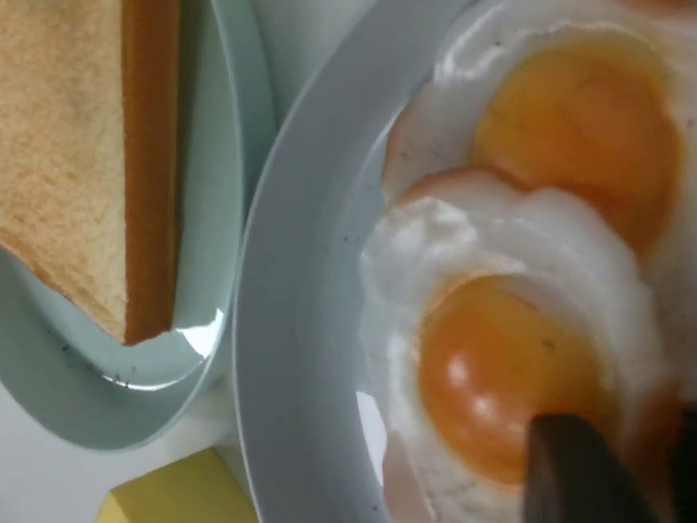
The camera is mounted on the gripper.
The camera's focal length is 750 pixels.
The point at <373, 431> is how far from the camera? Give it in centimeters. A rough figure will do. Approx. 18 cm.
how far away is the point at <391, 421> from the camera in this shot
Give it in centimeters. A rough figure will do. Approx. 13 cm.
For this image, is the point at <531, 114> less than 6 cm away from the camera? No.
